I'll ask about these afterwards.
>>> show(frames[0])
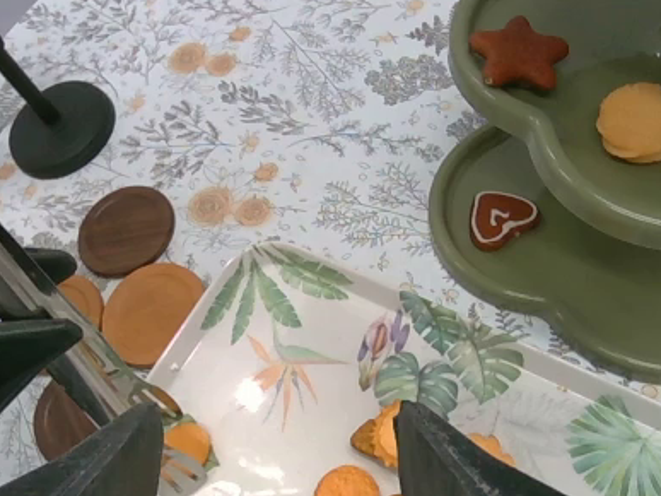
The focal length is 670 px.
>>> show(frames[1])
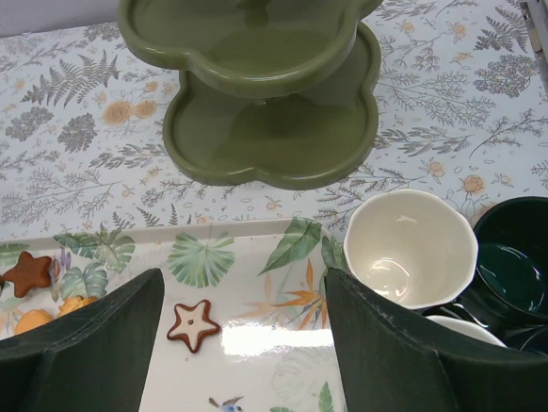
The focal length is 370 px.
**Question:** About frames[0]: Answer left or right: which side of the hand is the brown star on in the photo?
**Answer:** right

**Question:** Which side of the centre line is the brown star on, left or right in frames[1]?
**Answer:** left

